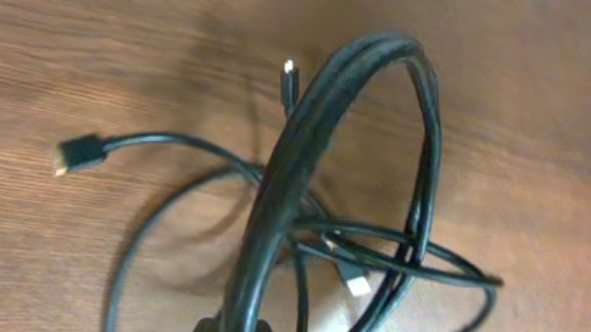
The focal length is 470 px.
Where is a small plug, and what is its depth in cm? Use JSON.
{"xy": [82, 154], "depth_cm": 27.5}
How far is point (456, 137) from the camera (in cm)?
39.6
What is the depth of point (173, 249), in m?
0.30
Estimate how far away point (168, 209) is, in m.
0.30
